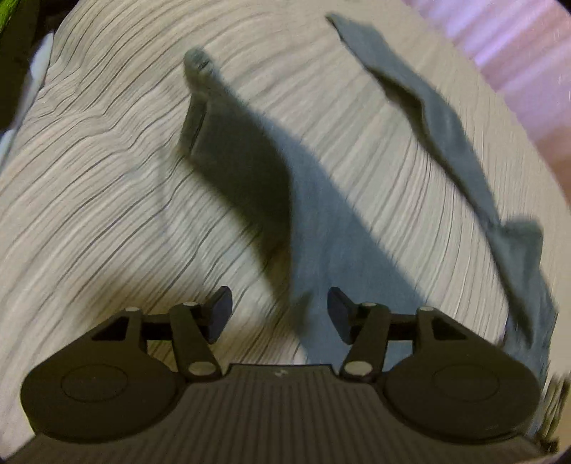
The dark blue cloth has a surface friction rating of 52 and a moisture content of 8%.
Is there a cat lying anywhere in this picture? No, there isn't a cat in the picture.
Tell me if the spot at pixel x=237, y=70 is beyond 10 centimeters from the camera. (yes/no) yes
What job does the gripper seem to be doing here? Handling or tidying clothing
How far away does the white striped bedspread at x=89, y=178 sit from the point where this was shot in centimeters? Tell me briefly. 14.7 centimeters or so.
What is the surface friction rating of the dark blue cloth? The dark blue cloth's surface friction rating is 52.
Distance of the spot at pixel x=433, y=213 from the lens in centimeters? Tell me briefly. 26.5 centimeters from the camera.
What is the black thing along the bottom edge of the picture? It is a gripper with two fingers.
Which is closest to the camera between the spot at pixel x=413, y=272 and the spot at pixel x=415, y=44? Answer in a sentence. The nearer one is the spot at pixel x=413, y=272.
